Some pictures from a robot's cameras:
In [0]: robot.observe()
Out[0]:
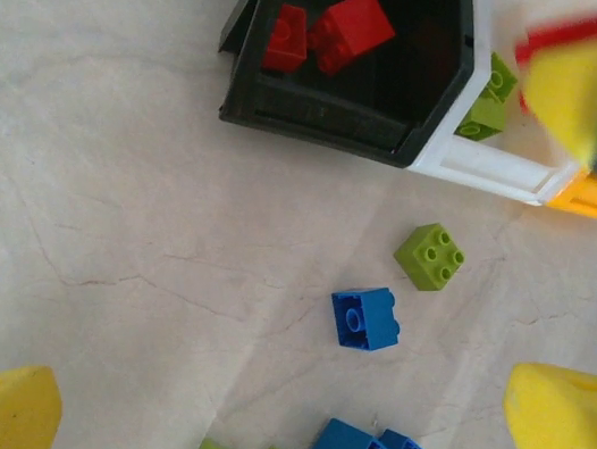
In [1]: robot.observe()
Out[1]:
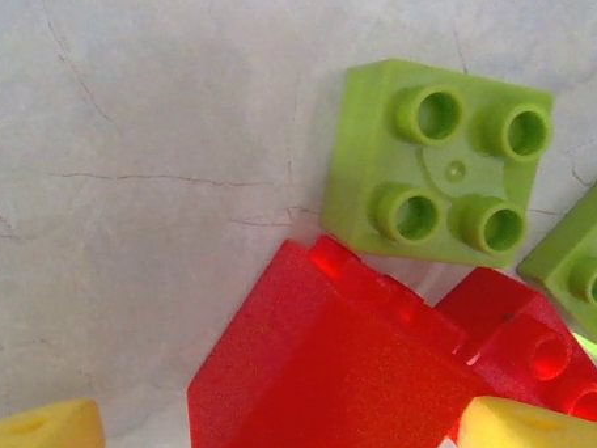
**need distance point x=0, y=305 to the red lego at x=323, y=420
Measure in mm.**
62

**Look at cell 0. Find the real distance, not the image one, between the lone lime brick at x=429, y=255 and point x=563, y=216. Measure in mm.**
171

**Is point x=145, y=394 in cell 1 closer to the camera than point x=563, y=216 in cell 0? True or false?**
true

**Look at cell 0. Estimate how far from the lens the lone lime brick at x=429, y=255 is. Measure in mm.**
285

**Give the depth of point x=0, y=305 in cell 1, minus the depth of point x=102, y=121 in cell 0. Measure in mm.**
-132

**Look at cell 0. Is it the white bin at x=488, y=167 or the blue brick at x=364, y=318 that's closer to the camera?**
blue brick

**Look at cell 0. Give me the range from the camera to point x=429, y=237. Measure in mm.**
286

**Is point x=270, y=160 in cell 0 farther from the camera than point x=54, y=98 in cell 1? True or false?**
true

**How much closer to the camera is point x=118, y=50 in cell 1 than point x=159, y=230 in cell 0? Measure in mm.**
141

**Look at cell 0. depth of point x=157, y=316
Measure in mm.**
222

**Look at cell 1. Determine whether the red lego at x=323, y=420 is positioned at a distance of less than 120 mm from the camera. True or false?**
true

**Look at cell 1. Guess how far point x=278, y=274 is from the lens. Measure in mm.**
96

